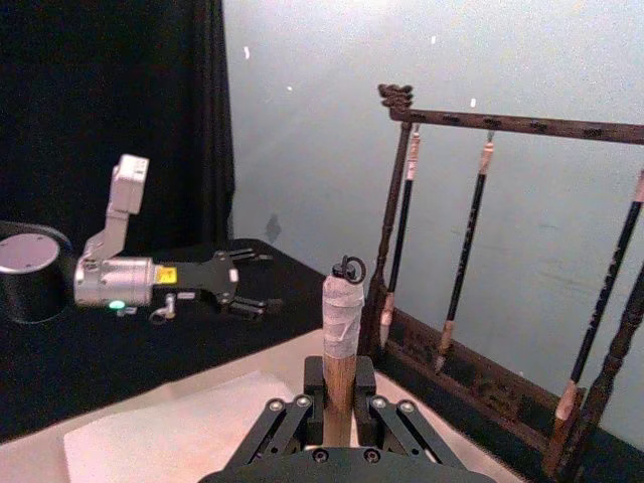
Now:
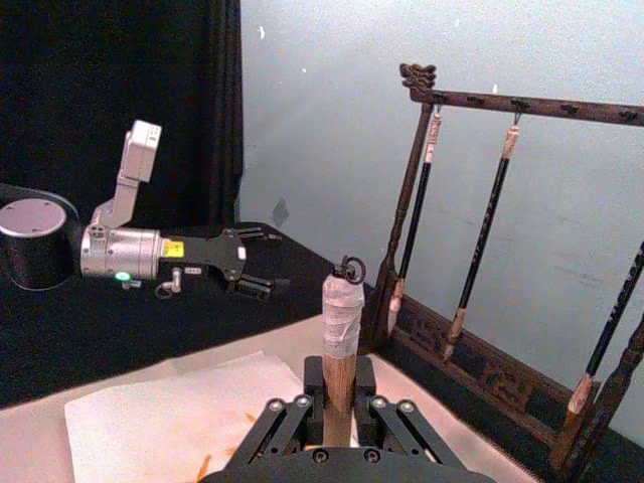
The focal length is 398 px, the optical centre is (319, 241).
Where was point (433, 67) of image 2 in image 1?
[410, 87]
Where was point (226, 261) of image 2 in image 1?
[219, 284]
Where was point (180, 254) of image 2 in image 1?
[173, 279]
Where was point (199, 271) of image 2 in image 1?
[192, 295]
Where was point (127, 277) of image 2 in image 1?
[121, 305]
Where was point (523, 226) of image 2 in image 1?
[507, 236]
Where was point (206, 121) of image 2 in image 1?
[195, 141]
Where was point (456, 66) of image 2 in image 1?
[434, 84]
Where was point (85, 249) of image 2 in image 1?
[78, 280]
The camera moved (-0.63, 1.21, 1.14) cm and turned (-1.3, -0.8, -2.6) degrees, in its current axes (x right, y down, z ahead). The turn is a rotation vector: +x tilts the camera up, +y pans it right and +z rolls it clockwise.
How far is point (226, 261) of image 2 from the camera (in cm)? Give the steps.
Same point in image 1: (219, 284)
Lens distortion: small
Corrected for the turn = (219, 284) rotated by (1.3, 0.8, 2.6) degrees = (223, 270)
Shift in y = 270 - 261 = 9 px, too small to triangulate
Estimated depth ≈ 46.1 cm
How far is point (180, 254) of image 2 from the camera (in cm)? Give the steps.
Same point in image 1: (173, 279)
Lens distortion: small
Corrected for the turn = (173, 279) rotated by (1.3, 0.8, 2.6) degrees = (178, 263)
Shift in y = 263 - 254 = 9 px, too small to triangulate
Estimated depth ≈ 45.1 cm
